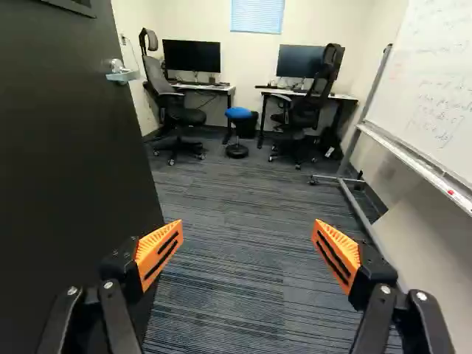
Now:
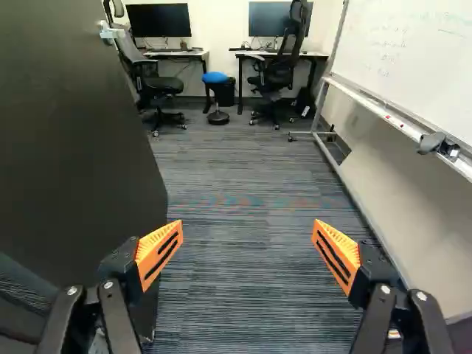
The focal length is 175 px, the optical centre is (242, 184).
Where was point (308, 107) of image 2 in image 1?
[333, 148]
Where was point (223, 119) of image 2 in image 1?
[241, 153]
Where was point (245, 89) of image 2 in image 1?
[268, 124]
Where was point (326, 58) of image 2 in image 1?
[355, 102]
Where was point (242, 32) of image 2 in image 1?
[270, 71]
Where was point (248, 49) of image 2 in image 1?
[274, 88]
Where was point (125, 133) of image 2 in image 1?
[123, 186]
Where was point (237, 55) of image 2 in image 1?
[262, 93]
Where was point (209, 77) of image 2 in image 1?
[233, 113]
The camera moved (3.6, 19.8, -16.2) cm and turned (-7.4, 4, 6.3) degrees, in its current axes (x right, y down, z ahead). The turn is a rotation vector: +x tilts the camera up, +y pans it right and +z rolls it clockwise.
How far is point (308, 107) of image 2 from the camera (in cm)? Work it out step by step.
Match in image 1: (333, 148)
Lens distortion: small
Without the rotation = (333, 148) rotated by (7.4, -4, -6.3) degrees = (315, 116)
Shift in y = 116 - 107 = 9 px, too small to triangulate
Estimated depth ~ 257.0 cm
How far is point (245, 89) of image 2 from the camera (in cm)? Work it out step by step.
Match in image 1: (268, 124)
Lens distortion: small
Without the rotation = (268, 124) rotated by (7.4, -4, -6.3) degrees = (248, 96)
Shift in y = 96 - 89 = 7 px, too small to triangulate
Estimated depth ~ 308.2 cm
